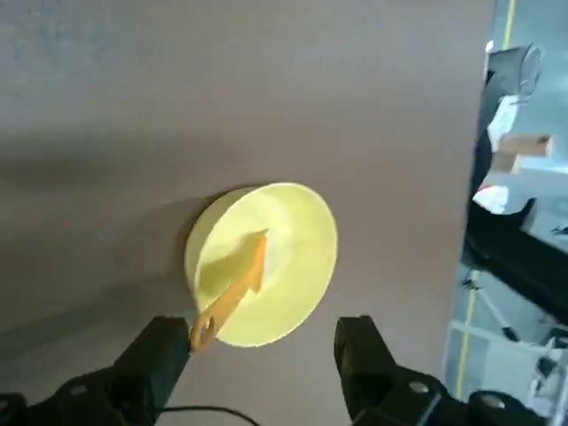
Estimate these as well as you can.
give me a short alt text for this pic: a robot gripper reaches toward a pale yellow bowl with an orange utensil-like object resting in it.
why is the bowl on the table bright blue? it's not blue, it's pale yellow
Give me the range from the camera to the surface at <306, 250>. roughly 28.6 cm
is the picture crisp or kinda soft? kinda soft and a bit blurry
camera distance: the surface at <264, 337> less than the surface at <160, 161>? Reply YES or NO. NO
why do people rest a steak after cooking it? resting lets the juices settle so less runs out when you cut it.
Give me the difference in range between the surface at <451, 146> and the yellow bowl at pixel <301, 287>, the first being farther. roughly 15.8 cm
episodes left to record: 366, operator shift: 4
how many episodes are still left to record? 366 episodes
